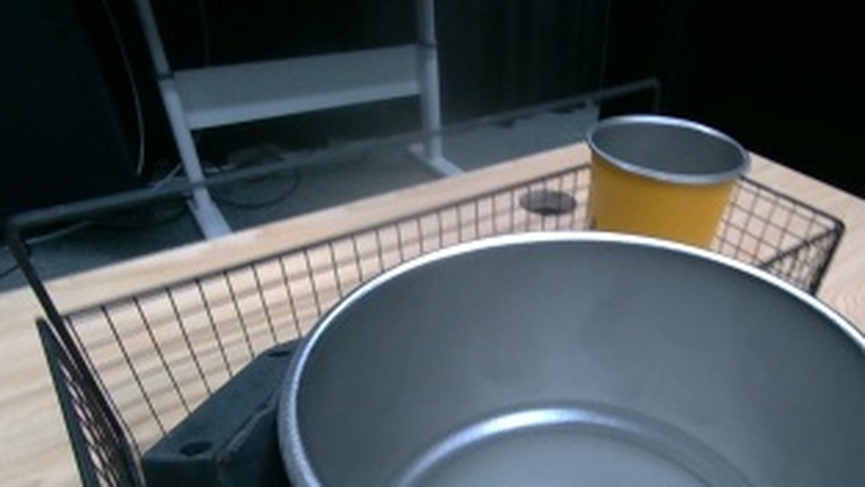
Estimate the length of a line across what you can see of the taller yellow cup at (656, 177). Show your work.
Physical size ≈ 7.0 cm
Edge pixels: (592, 166), (731, 190)
Apparent size = sqrt((731 - 592)^2 + (190 - 166)^2) = 141 px
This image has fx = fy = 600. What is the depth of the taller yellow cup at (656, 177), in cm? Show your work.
Depth = focal length * physical size / apparent size = 600 * 7.0 / 141 = 29.8 cm
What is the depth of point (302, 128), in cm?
208.0
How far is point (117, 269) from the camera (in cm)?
40.5
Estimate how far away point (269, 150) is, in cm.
202.2
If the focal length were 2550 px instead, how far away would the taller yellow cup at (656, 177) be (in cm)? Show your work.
Depth = focal length * physical size / apparent size = 2550 * 7.0 / 141 = 126.6 cm
